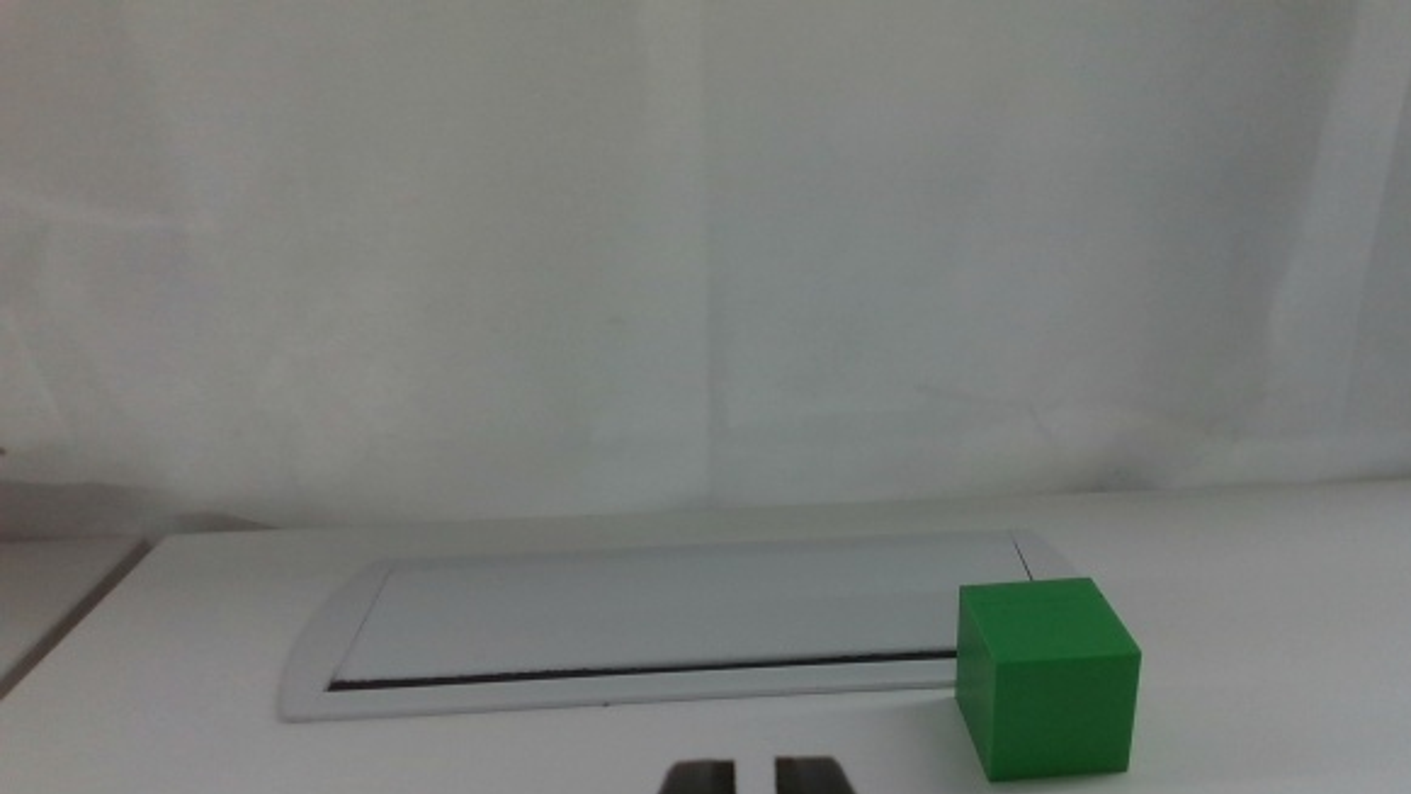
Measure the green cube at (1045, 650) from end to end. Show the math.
Actual size ≈ 6.5 cm
Edges: (1041, 582), (1055, 776)
Size in pixels = √((1055 − 1041)² + (776 − 582)²) = 195 px
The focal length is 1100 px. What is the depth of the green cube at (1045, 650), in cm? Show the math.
Depth = focal length × actual size / size in pixels = 1100 × 6.5 / 195 = 36.7 cm
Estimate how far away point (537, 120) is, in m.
0.483
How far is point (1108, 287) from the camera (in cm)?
54.2
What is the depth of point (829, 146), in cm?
49.6
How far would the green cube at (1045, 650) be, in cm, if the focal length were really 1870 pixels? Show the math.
Depth = focal length × actual size / size in pixels = 1870 × 6.5 / 195 = 62.3 cm
